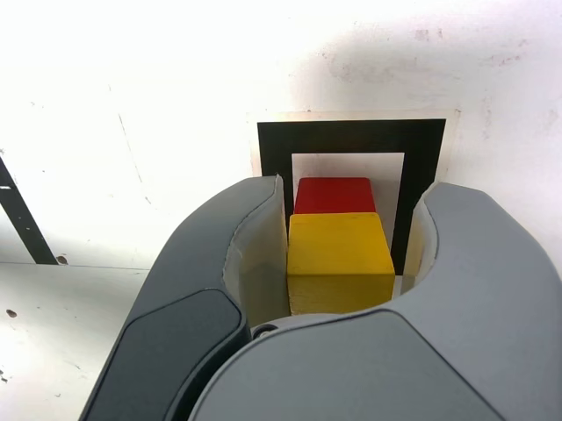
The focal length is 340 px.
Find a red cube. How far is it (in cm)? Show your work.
Pixel: (332, 193)
Endpoints: (297, 195), (372, 195)
Apparent size = 372 − 297 = 75 px
Physical size ≈ 3.9 cm
Depth = focal length × physical size ÷ apparent size = 340 × 3.9 ÷ 75 = 17.7 cm
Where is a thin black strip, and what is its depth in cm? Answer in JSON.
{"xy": [22, 220], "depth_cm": 24.7}
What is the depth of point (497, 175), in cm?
18.6
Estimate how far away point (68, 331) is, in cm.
31.4
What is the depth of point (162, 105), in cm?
18.8
